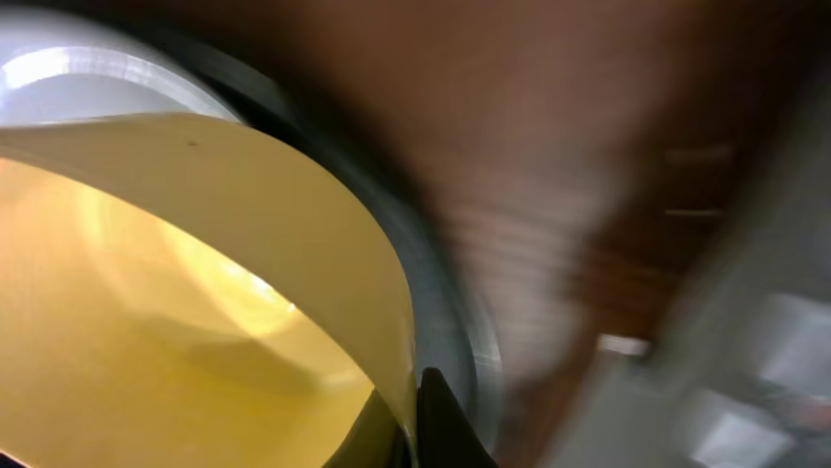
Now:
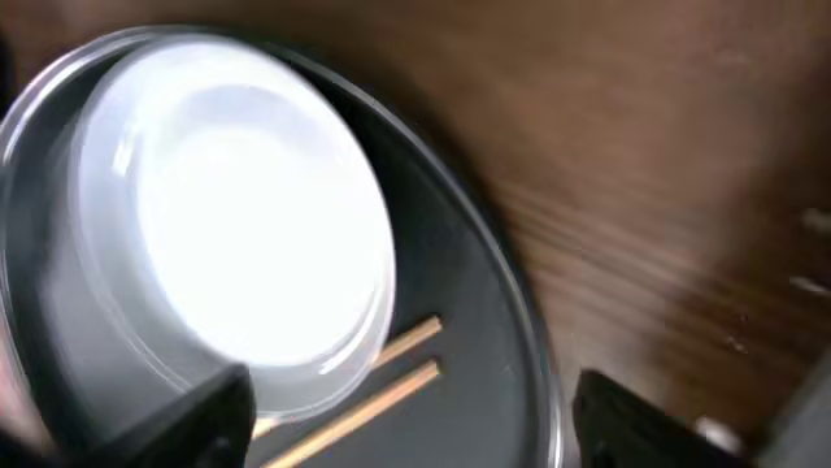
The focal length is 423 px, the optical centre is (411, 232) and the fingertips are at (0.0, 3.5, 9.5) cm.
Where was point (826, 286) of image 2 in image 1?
[688, 211]
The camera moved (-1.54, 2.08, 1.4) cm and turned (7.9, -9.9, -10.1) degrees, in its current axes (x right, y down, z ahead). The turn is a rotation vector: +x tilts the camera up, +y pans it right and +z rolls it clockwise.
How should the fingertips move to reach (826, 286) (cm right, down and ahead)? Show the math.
In image 1: (688, 211)
Lens distortion: small
Without the rotation = (688, 211) rotated by (-7.9, 9.9, 10.1) degrees = (805, 335)
Disparity in y = 335 - 286 = 49 px
Pixels from centre = 335 - 232 = 103 px
Depth = (focal length * move down - pixels from centre * move ahead) / disparity = (423 * 2.08 - 103 * 1.4) / 49 = (879.84 - 144.2) / 49 = 735.64 / 49 = 15.0 cm
Right of the camera ≈ 14.9 cm
Down from the camera ≈ 1.9 cm
Offset = (right, down, depth) - fingertips = (14.9, 1.9, 15.0) - (0.0, 3.5, 9.5) = (14.9, -1.6, 5.5) cm
Between the fingers? no
